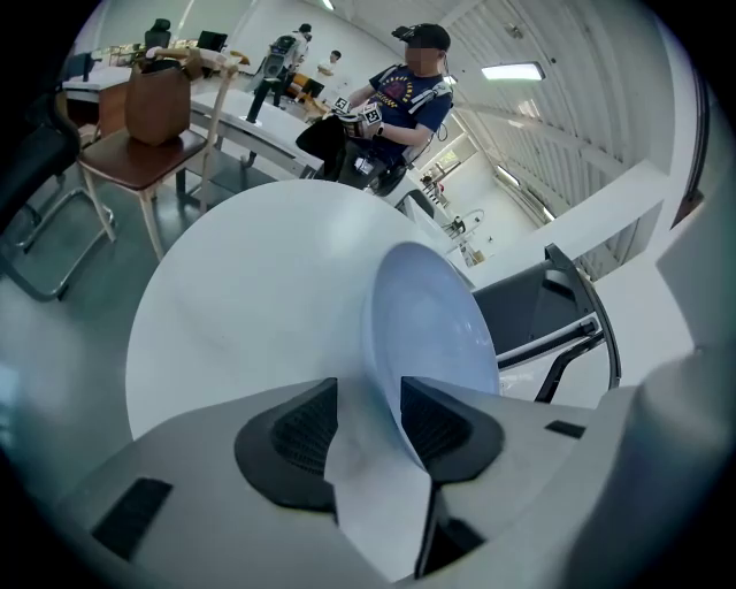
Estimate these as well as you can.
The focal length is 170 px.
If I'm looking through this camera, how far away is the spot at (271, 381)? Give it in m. 0.089 metres.
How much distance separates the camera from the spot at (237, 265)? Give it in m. About 0.099 metres from the camera.
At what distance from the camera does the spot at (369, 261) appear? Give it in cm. Maybe 19.1 centimetres.
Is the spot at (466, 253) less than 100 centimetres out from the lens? no
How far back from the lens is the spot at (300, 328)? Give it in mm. It's roughly 114 millimetres from the lens.
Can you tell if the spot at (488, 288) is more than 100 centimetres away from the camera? no
